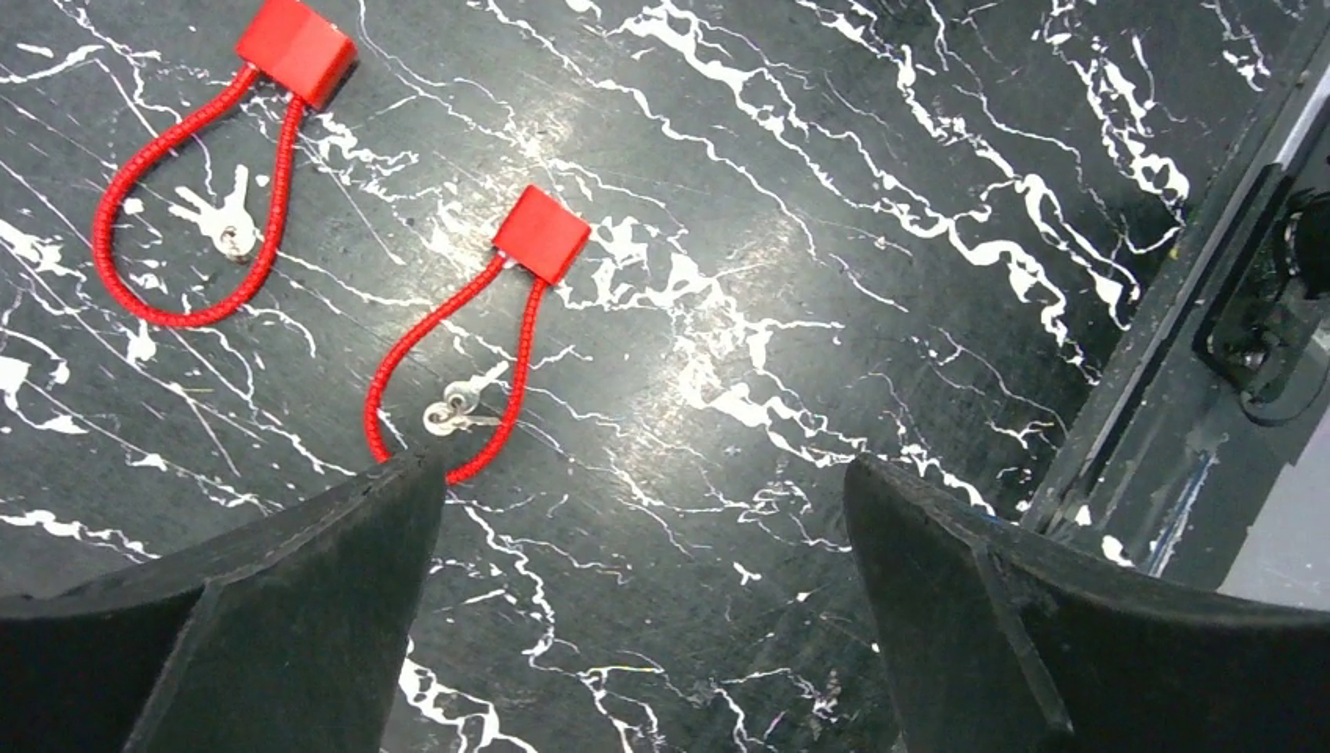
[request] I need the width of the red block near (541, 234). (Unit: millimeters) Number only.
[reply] 32
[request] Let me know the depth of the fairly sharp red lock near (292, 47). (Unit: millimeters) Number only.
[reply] 261
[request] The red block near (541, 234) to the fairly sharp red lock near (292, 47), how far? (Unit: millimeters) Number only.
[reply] 118
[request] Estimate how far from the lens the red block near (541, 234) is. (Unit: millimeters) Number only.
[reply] 287
